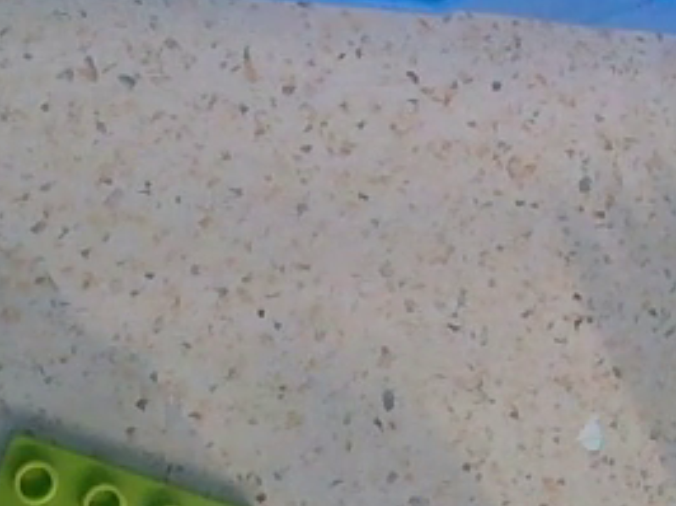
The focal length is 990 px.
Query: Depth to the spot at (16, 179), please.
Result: Close to 0.231 meters.
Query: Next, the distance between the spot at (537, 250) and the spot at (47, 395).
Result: Best guess: 0.137 meters.
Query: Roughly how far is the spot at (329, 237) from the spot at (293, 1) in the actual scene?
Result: Estimated: 0.063 meters.
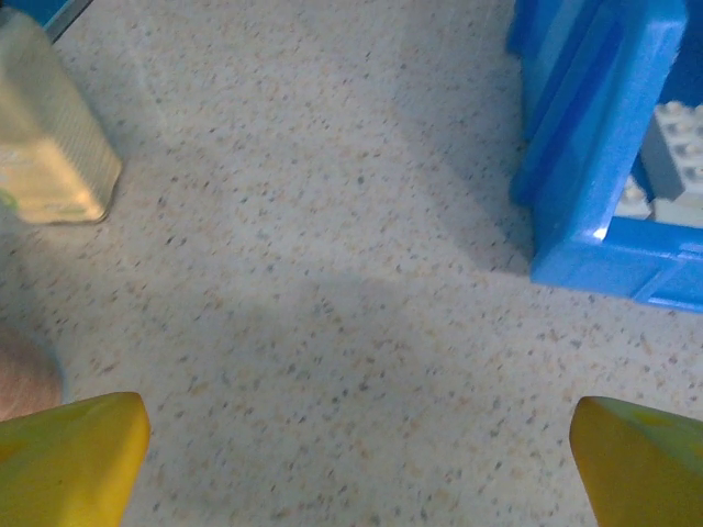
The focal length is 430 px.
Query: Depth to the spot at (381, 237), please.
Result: Close to 0.210 meters.
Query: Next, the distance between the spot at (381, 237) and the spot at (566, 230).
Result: Best guess: 0.088 meters.
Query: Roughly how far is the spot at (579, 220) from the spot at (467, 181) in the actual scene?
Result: Estimated: 0.096 meters.
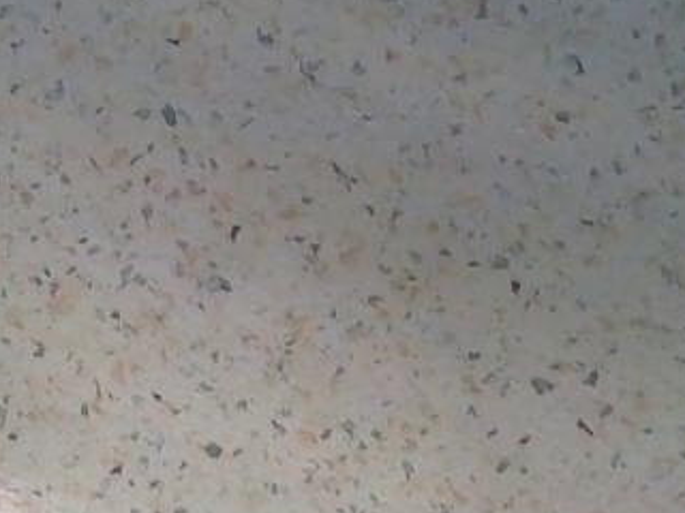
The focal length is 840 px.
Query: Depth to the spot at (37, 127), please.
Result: Close to 0.184 meters.
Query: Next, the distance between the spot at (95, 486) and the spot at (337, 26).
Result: Best guess: 0.115 meters.
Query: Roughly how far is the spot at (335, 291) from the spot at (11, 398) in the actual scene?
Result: Estimated: 0.079 meters.
